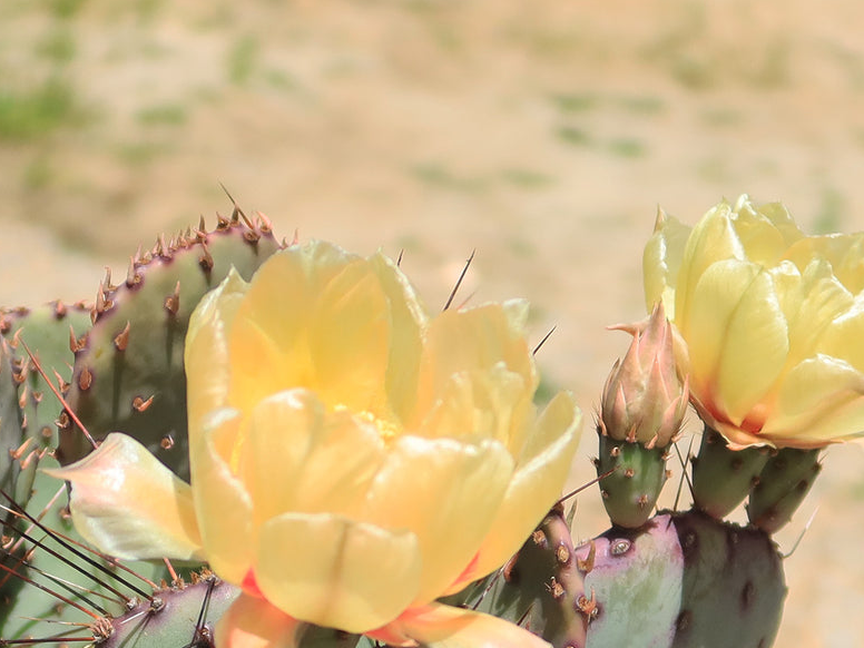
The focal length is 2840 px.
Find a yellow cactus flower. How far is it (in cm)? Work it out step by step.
Location: (344, 463)
Edges: (59, 472), (565, 477)
Apparent size = sqrt((565 - 59)**2 + (477 - 472)**2) = 506 px
Physical size ~ 6.7 cm
Depth = focal length * physical size / apparent size = 2840 * 6.7 / 506 = 37.6 cm
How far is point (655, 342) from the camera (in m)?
0.435
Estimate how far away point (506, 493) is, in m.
0.372
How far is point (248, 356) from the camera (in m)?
0.389
